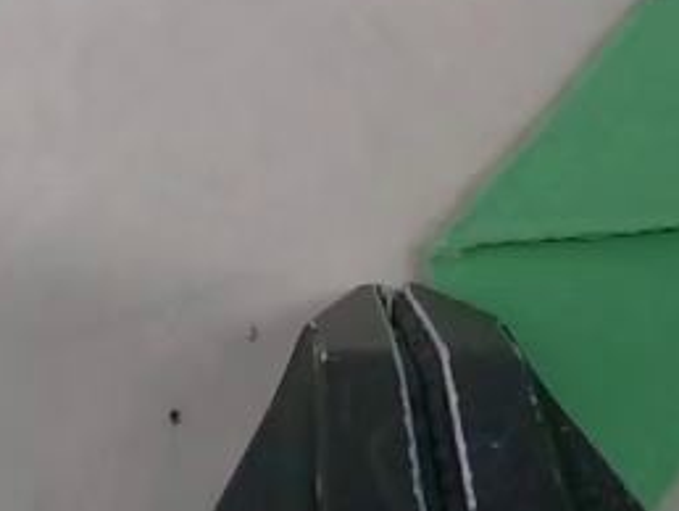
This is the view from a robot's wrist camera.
Quick one: the spot at <230, 377> nearer the lens than the spot at <488, 475>? (yes/no)

No.

what is distance of the spot at <561, 233> to the camera
Tell me briefly.

I'd estimate 4.2in.

Find the distance between the spot at <361, 275> and the camera. Tell me briefly.

Somewhere near 4.2in.

how far between the spot at <230, 377> and the spot at <369, 304>
Tell me briefly.

Straight line: 0.7in.

What's the camera depth reading for the spot at <369, 304>? Tell me briefly.

Estimated at 3.7in.

